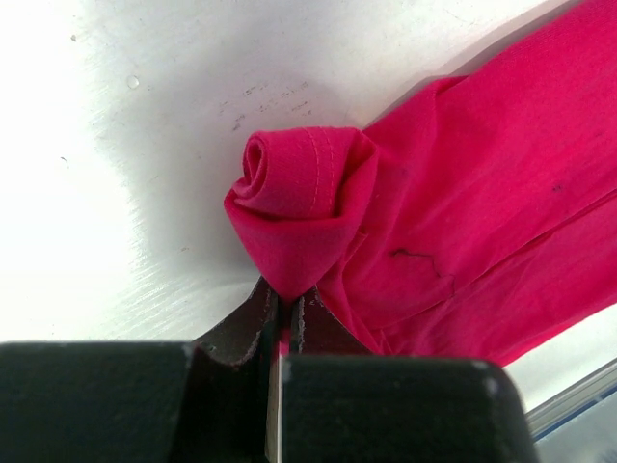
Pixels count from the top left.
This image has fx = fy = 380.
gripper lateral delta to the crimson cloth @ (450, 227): 6.9 centimeters right
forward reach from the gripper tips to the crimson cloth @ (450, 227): 2.8 centimeters
